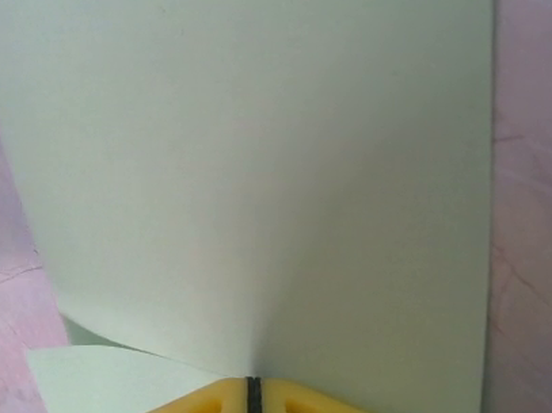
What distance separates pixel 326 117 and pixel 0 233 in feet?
0.364

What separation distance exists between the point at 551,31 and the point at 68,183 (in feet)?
0.304

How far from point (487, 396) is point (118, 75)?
7.4cm

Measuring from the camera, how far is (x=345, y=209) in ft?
0.234

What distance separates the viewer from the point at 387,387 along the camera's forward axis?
77 millimetres

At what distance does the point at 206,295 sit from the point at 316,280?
2.5 cm

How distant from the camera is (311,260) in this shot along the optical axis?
7.8 cm

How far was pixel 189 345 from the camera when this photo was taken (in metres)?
0.103

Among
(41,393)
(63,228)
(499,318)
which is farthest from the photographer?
(41,393)

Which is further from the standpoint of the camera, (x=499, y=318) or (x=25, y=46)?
(x=25, y=46)

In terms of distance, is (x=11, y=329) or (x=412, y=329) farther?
(x=11, y=329)

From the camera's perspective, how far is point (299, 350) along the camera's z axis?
0.279 ft

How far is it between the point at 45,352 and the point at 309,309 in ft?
0.322

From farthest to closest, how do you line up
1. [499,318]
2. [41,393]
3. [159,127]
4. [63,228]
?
[41,393], [63,228], [159,127], [499,318]

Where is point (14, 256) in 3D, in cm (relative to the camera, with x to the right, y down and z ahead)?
(-7.1, 1.4, 14.0)

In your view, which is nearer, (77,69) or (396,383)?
(396,383)

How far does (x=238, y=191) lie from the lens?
0.269 ft

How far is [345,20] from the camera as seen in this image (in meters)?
0.063

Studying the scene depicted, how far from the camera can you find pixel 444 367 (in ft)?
0.230

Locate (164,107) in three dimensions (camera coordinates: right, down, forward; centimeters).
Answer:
(-1.8, -1.6, 8.6)

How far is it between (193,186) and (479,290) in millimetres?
46

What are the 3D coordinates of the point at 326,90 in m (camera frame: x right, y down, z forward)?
(0.006, -0.015, 0.067)

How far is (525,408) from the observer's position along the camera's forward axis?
6.5cm
